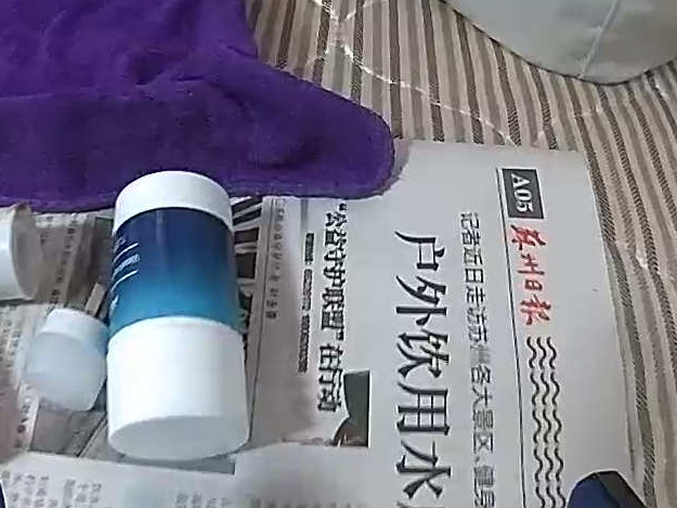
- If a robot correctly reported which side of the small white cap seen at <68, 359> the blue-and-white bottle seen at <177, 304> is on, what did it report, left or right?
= right
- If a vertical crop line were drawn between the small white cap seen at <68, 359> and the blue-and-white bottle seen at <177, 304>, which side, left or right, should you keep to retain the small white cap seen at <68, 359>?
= left
